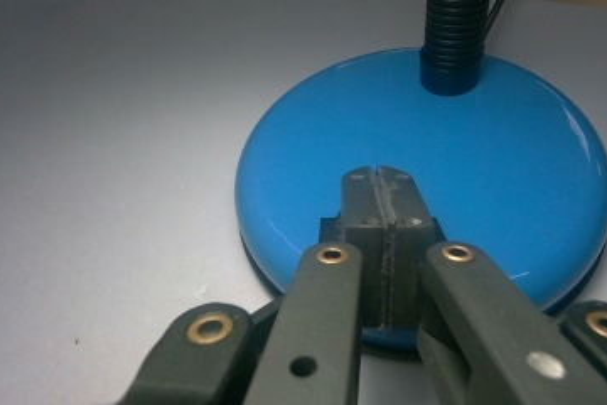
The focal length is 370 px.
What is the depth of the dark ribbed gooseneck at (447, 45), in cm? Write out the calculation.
Actual size ≈ 2.2 cm
Opposite edges: (425, 43), (483, 50)
Size in the image = √((483 − 425)² + (50 − 43)²) = 58 px
Distance = focal length × actual size / size in the image = 370 × 2.2 / 58 = 14.0 cm
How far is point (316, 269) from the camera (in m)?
0.067
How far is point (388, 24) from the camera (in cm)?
24.3
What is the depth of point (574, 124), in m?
0.134
